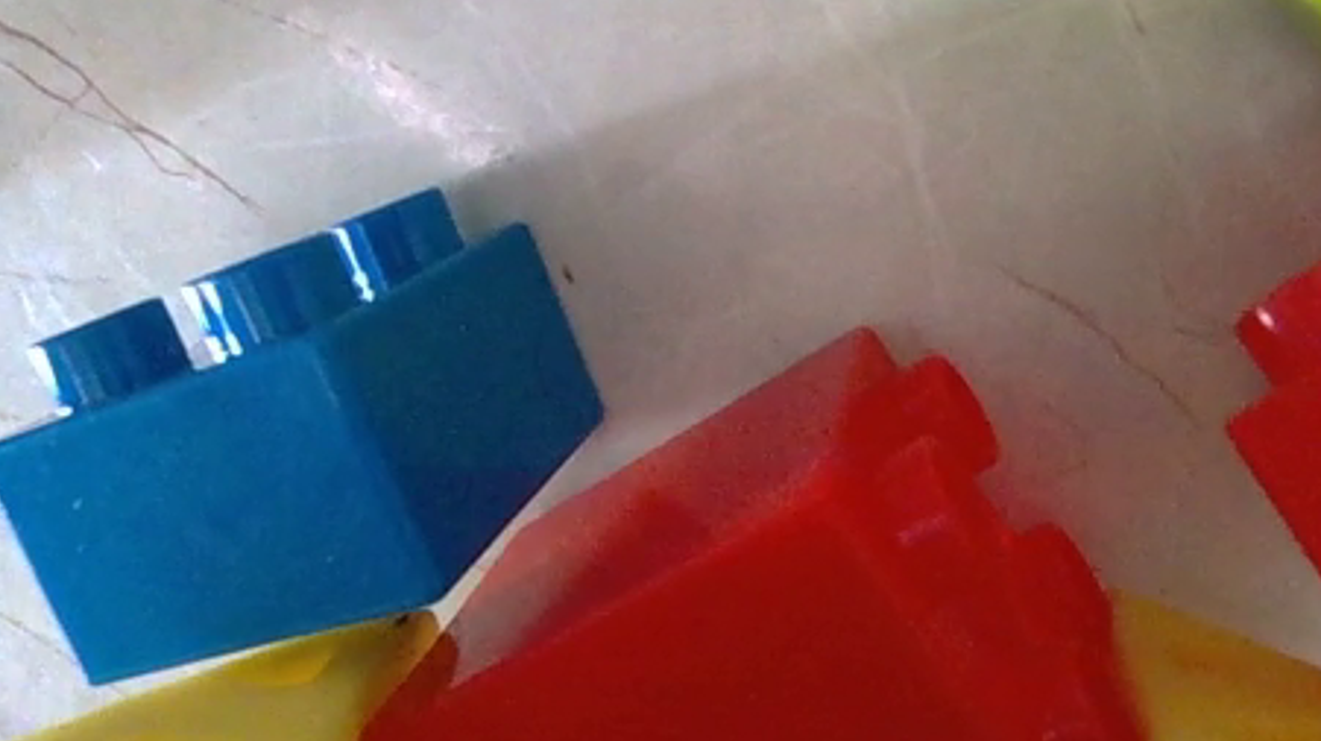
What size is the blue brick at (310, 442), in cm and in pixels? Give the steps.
Real size: about 4.2 cm
Edge pixels: (27, 554), (572, 339)
Apparent size = sqrt((572 - 27)^2 + (554 - 339)^2) = 586 px
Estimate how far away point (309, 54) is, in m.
0.10
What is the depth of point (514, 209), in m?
0.10
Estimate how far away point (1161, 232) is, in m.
0.09
